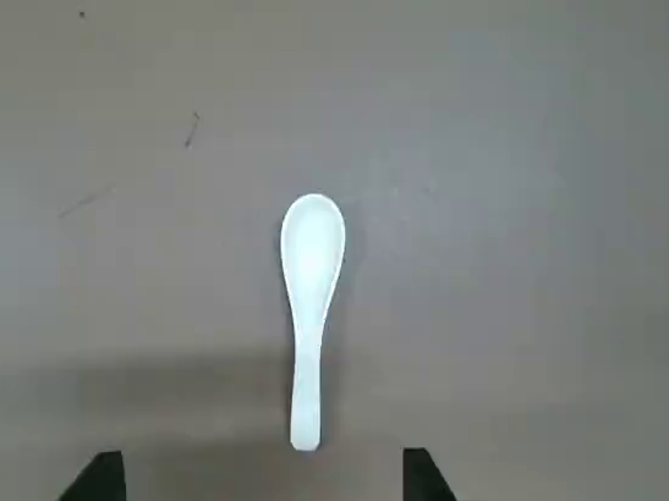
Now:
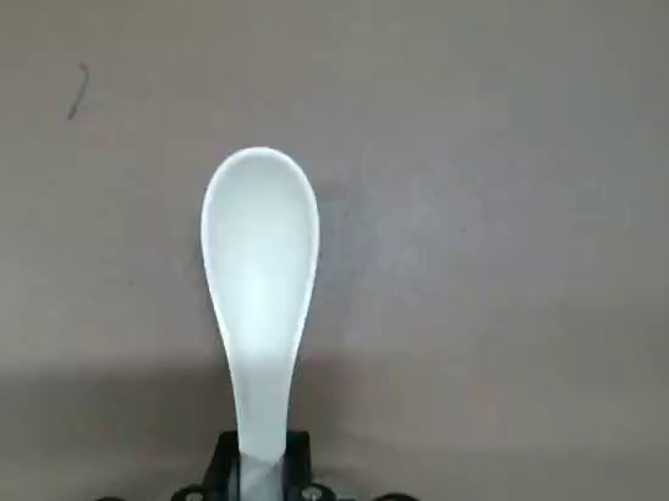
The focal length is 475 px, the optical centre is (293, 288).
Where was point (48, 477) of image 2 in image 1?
[170, 360]
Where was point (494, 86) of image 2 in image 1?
[442, 133]
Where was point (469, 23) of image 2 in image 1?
[428, 93]
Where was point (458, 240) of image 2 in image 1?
[415, 227]
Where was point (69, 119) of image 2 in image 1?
[183, 148]
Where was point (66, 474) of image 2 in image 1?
[181, 359]
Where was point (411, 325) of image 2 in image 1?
[385, 277]
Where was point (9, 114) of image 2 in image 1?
[147, 144]
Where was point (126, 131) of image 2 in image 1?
[217, 156]
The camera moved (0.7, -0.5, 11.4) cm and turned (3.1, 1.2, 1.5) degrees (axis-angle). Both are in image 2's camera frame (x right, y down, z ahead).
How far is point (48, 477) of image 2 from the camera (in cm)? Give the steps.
Same point in image 1: (170, 360)
Lens distortion: small
With the camera's turn undone = (170, 360) rotated by (-3.1, -1.2, -1.5) degrees = (160, 390)
Disparity in x = 160 - 48 = 112 px
Pixels from centre = 160 - 293 = -133 px
Depth = (focal length * move right - pixels from centre * move ahead) / disparity = (475 * 0.7 - (-133) * 11.4) / 112 = (332.5 - (-1516.2)) / 112 = 1848.7 / 112 = 16.5 cm
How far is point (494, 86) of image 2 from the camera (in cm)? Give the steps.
Same point in image 1: (442, 133)
Lens distortion: small
With the camera's turn undone = (442, 133) rotated by (-3.1, -1.2, -1.5) degrees = (425, 158)
Disparity in y = 158 - 86 = 72 px
Pixels from centre = 158 - 288 = -130 px
Depth = (focal length * move down - pixels from centre * move ahead) / disparity = (475 * (-0.5) - (-130) * 11.4) / 72 = (-237.5 - (-1482)) / 72 = 1244.5 / 72 = 17.3 cm
